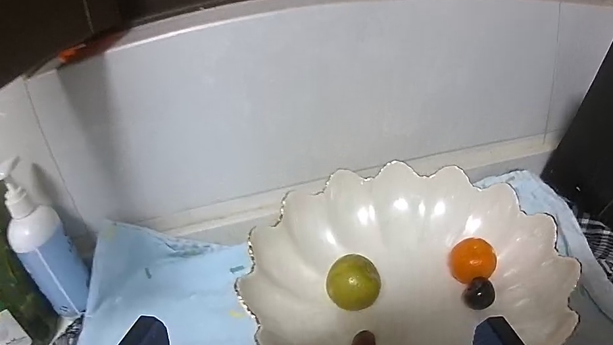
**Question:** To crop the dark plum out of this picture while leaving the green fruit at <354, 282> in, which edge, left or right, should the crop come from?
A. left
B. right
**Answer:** B.

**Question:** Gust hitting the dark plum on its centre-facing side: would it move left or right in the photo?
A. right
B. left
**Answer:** A.

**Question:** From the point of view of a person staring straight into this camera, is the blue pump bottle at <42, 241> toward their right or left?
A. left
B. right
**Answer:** B.

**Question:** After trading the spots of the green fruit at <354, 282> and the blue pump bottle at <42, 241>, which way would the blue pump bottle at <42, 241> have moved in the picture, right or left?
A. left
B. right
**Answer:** B.

